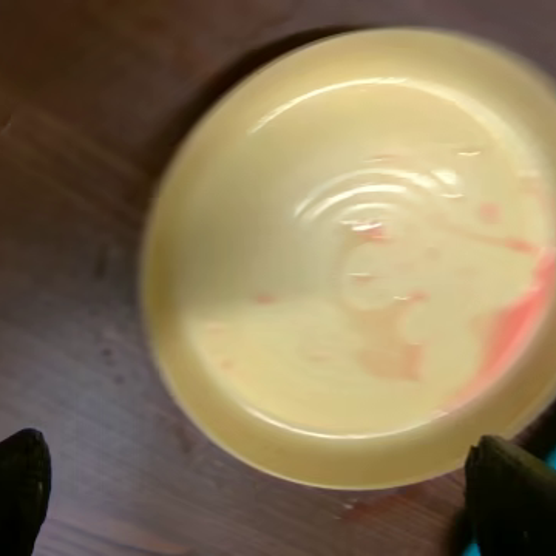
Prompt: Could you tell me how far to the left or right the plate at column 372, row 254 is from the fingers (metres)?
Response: right 0.045 metres

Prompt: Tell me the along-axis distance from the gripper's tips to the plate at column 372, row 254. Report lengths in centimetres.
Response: 11.3 centimetres

